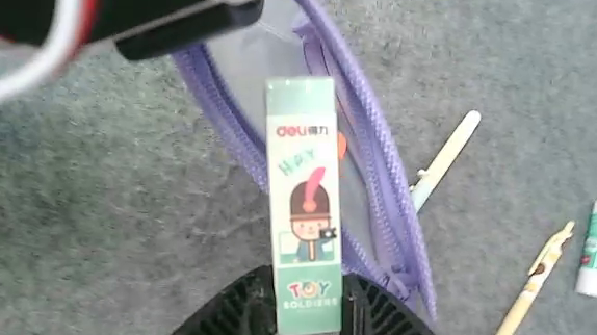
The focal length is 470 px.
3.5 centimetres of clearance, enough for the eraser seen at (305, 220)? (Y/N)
Y.
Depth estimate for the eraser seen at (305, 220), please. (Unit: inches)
Approx. 5.0 inches.
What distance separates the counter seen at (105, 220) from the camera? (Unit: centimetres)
Approx. 28.1 centimetres.
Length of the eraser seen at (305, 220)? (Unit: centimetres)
Approx. 6.8 centimetres.
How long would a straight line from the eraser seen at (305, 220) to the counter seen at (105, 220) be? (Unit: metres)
Approx. 0.200 metres.
